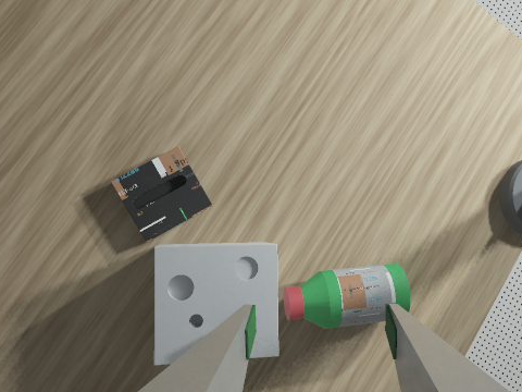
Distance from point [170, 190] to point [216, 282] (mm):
109
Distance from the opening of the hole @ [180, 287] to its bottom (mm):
10
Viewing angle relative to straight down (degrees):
9
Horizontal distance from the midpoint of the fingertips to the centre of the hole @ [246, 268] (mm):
9
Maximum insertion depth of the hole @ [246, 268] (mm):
3
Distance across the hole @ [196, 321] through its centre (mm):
11
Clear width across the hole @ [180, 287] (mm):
21
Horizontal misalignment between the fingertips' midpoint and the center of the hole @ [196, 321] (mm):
55
